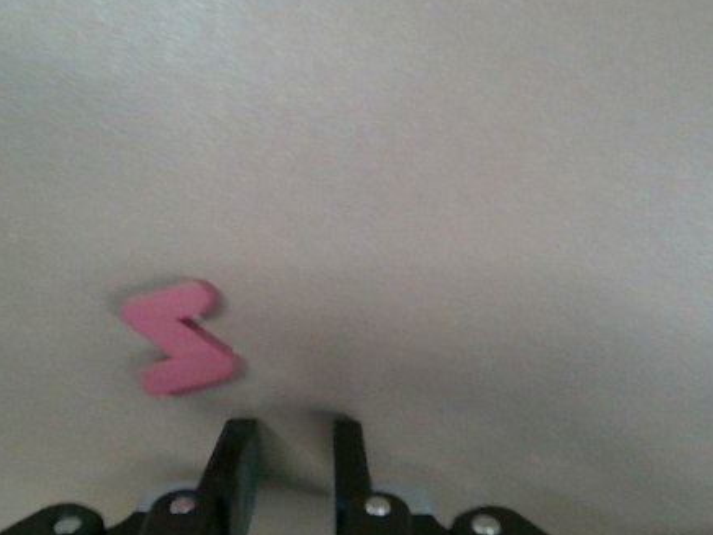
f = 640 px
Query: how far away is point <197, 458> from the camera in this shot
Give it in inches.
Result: Roughly 6.4 inches.
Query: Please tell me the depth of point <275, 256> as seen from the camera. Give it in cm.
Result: I'd say 15.5 centimetres.
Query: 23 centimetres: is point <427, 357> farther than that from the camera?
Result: No
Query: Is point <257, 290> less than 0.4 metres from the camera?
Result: Yes
